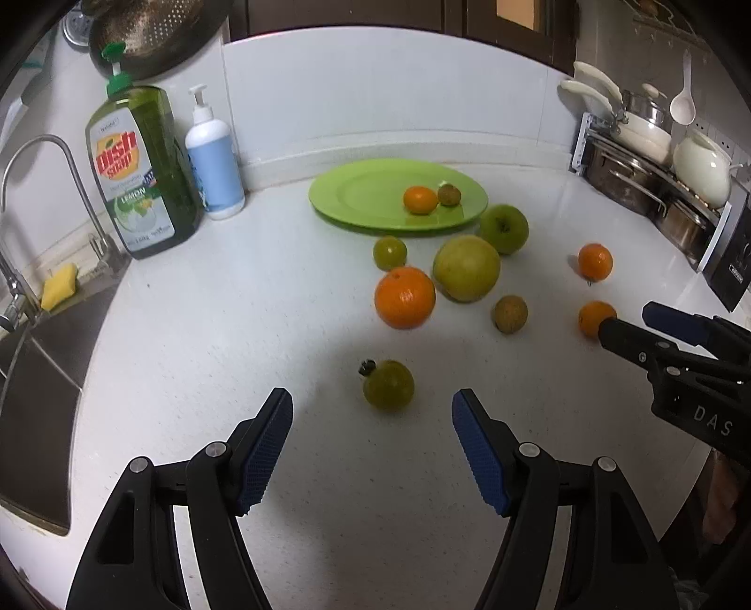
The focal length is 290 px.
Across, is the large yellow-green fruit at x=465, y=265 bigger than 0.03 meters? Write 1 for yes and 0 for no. 1
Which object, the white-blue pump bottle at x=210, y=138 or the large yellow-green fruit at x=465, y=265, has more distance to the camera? white-blue pump bottle
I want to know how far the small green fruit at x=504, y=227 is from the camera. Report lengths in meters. 0.23
